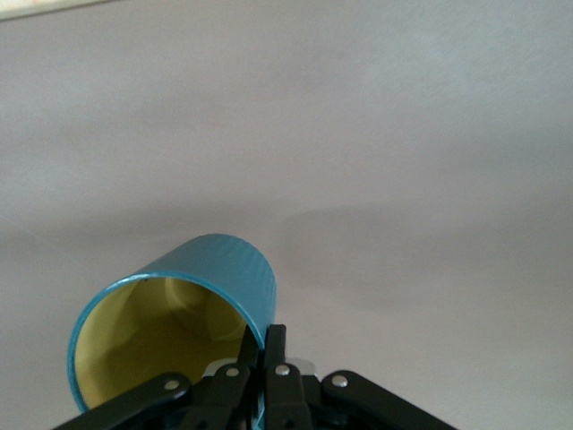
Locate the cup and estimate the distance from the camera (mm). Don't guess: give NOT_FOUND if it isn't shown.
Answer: (210, 273), 142 mm
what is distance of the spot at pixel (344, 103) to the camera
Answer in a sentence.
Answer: The distance between the lens and the spot at pixel (344, 103) is 303 mm.
